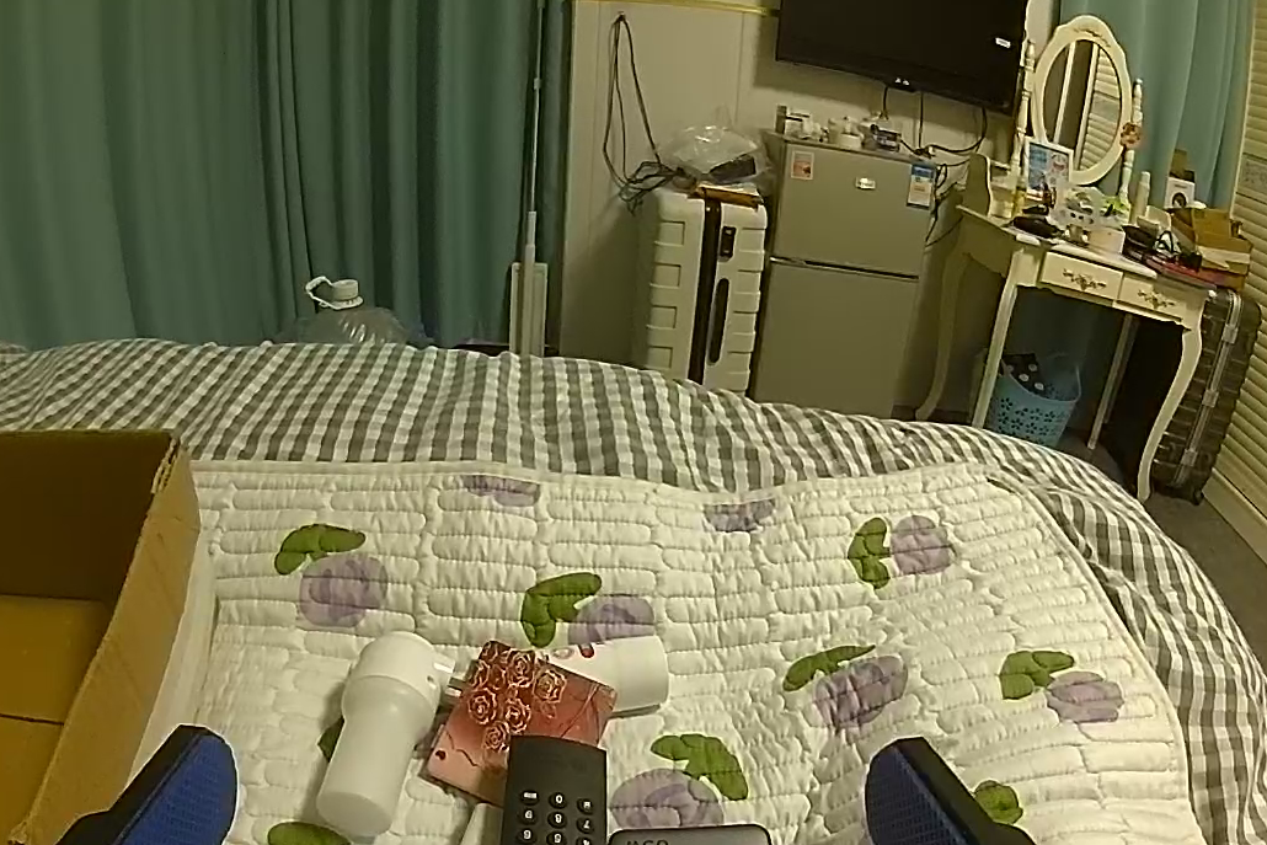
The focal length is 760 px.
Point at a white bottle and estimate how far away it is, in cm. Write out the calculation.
Position in the image: (378, 731)
Edge pixels: (341, 721), (418, 751)
Size in the image = sqrt((418 - 341)^2 + (751 - 721)^2) = 83 px
True size: about 3.5 cm
Distance = focal length * true size / size in the image = 760 * 3.5 / 83 = 32.0 cm
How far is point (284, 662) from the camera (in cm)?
35.7
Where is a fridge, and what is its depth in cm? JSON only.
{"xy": [839, 282], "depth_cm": 167.5}
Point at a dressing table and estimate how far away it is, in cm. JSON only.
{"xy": [1085, 269], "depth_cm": 146.4}
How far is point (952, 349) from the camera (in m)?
1.94
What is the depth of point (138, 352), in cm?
57.9
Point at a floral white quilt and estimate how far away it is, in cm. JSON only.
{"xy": [864, 675], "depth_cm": 33.9}
